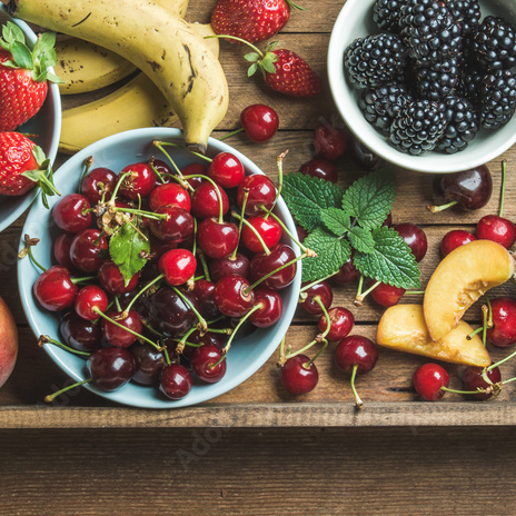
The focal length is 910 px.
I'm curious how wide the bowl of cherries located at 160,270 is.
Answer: 16.0 centimeters
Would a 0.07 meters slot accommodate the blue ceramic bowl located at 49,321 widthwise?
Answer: no
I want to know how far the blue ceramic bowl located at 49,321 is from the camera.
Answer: 53.2 centimeters
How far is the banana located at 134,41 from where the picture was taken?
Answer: 53.2 centimeters
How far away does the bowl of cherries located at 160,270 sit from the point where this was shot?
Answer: 51.3 centimeters
